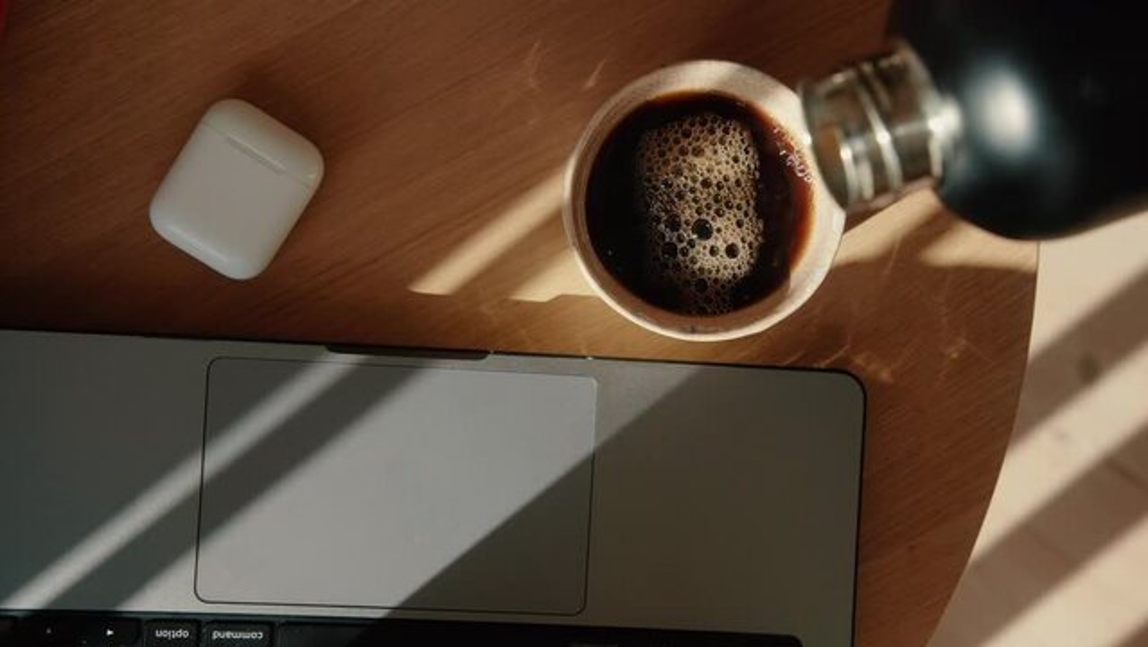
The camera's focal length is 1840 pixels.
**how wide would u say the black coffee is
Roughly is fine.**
~3 inches.

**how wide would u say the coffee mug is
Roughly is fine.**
~3 inches.

